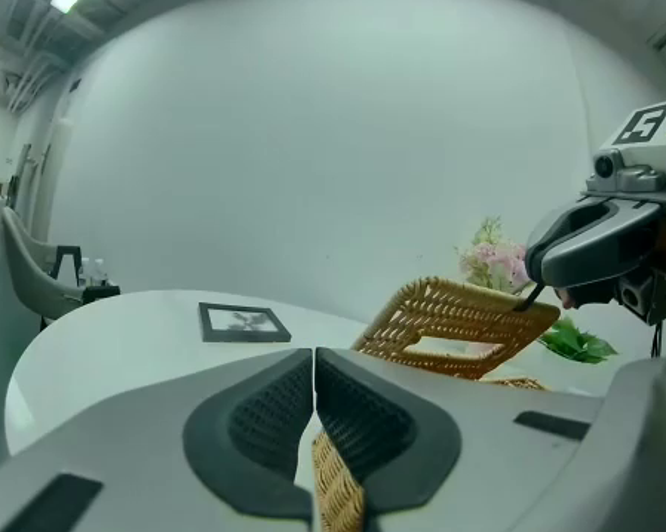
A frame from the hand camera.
Point (x=338, y=160) has a depth from the camera of 61 centimetres.
Point (x=333, y=234) is at a depth of 63 centimetres.
Point (x=318, y=267) sits 64 centimetres from the camera.
The 3D distance between point (x=318, y=267) and point (x=301, y=122) comes to 46 centimetres.
Measured from the camera, point (x=190, y=156) is 70 centimetres away.
The camera depth at point (x=309, y=31) is 59 centimetres.
